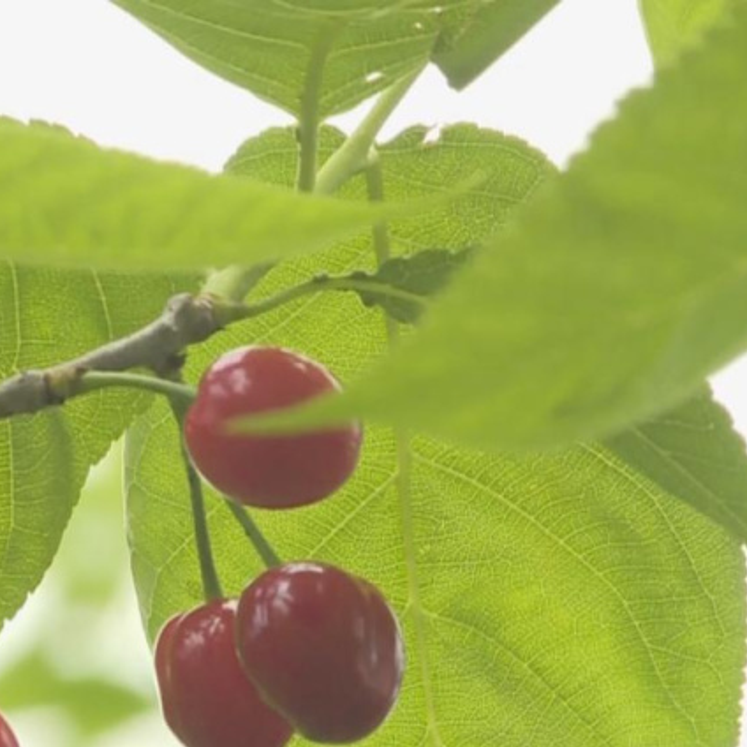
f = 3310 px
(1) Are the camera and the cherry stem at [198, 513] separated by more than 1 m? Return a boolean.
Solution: False
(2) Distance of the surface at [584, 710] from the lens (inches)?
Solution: About 19.5 in
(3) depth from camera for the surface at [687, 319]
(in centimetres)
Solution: About 31.1 cm
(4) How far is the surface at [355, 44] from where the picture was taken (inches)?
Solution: About 17.5 in
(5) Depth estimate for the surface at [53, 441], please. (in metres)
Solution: About 0.470 m
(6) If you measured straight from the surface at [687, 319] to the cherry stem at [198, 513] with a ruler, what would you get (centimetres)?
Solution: About 13.7 cm
